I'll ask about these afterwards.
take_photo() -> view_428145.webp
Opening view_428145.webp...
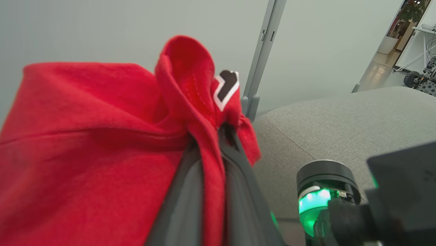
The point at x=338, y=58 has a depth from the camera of 103.4 cm.
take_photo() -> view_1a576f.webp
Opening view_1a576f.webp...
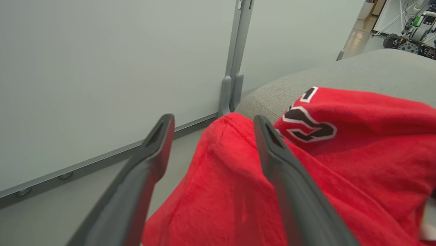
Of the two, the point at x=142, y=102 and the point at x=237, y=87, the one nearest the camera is the point at x=142, y=102.
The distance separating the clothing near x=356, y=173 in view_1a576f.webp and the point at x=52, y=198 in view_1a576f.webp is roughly 70.0 cm.
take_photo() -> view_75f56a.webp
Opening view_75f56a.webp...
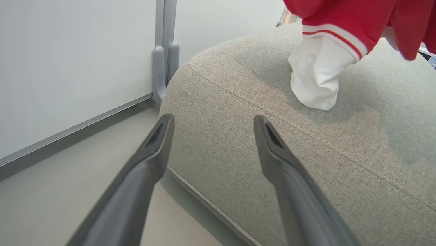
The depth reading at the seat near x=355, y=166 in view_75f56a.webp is 23.7 cm.
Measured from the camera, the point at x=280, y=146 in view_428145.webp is 48.1 cm away.
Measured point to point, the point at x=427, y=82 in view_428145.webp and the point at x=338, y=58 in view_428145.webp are 220.6 cm apart.
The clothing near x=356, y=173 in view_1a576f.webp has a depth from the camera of 10.6 cm.
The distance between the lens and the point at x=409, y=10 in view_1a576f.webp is 268.8 cm.
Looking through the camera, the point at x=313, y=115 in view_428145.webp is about 53.4 cm away.
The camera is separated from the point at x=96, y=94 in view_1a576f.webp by 47.4 cm.
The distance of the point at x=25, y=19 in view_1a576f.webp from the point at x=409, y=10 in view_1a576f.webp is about 410.9 cm.
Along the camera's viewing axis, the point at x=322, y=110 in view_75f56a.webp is 27.2 cm out.
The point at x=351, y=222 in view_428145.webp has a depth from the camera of 7.4 cm.
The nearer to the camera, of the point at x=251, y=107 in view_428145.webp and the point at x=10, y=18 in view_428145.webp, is the point at x=10, y=18 in view_428145.webp.
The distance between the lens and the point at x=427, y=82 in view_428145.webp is 228.5 cm.
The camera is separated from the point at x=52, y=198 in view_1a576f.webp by 52.7 cm.
